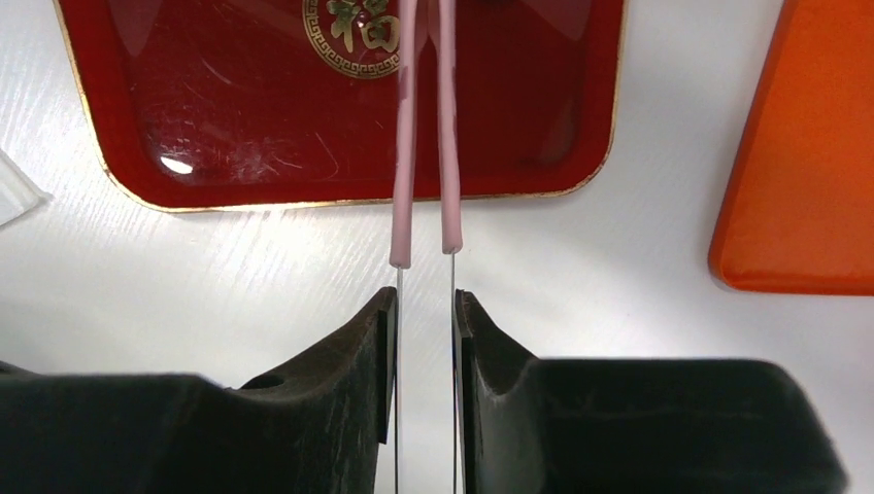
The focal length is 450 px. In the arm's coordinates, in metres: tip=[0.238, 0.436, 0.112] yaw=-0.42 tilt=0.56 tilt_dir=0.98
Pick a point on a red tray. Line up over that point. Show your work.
Red tray: at (241, 87)
Going straight down, the gripper lands at: (415, 220)
Offset right in the image ≈ -0.081 m
Offset up in the image ≈ 0.069 m
Image right, in the arm's axes = (cos(yaw), sin(yaw)) = (cos(-0.42), sin(-0.42)) = (0.913, -0.408)
Image up, in the arm's axes = (-sin(yaw), cos(yaw)) = (0.408, 0.913)
Move = offset right × image right + offset up × image up = -0.081 × (0.913, -0.408) + 0.069 × (0.408, 0.913) = (-0.046, 0.096) m
New position = tip + move = (0.238, 0.436) + (-0.046, 0.096) = (0.192, 0.532) m
Length of the move = √((-0.046)² + 0.096²) = 0.106 m
Lined up before moving (within 0.02 m)? 0.106 ≥ 0.02, so no
